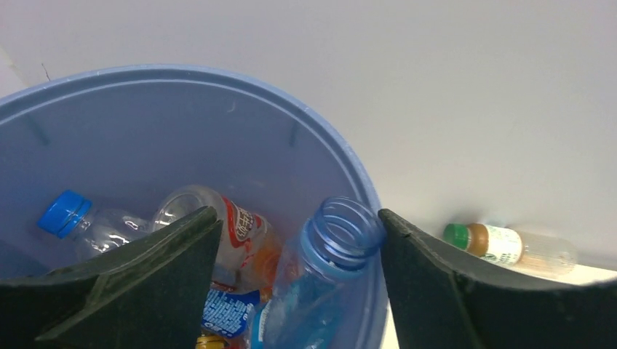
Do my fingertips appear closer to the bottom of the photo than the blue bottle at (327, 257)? no
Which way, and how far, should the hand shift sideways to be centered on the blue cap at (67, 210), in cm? left by 15.7 centimeters
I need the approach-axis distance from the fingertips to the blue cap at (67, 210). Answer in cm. approximately 3.3 centimeters
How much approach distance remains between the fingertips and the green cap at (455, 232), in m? approximately 0.140 meters
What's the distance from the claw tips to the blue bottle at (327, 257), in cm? approximately 3.4 centimeters
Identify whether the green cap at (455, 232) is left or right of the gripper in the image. right
